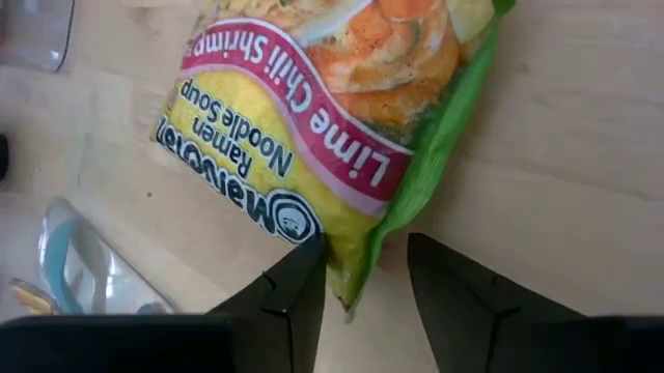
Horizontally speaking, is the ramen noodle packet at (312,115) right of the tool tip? No.
